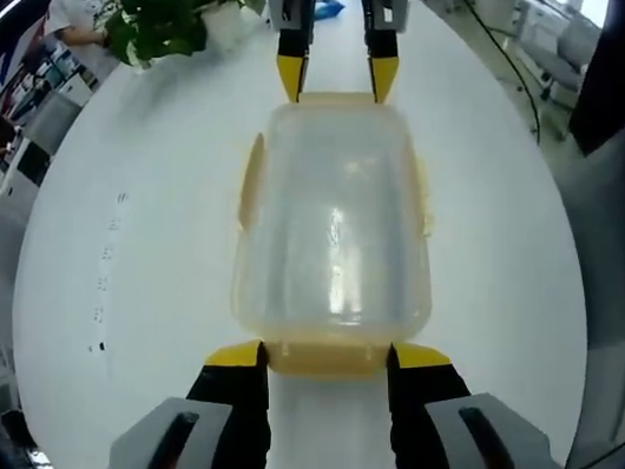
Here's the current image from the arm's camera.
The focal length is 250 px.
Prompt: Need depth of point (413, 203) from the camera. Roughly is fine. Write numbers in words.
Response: eight inches

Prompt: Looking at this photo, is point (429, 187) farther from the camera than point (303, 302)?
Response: yes

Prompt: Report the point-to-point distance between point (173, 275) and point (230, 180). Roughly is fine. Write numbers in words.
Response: five inches

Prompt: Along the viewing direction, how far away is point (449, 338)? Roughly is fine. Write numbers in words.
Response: seven inches

